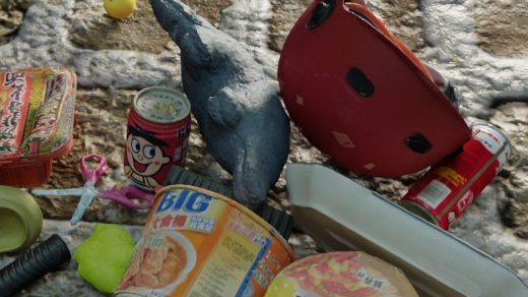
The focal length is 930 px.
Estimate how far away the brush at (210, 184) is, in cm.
93.9
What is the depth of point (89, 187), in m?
0.974
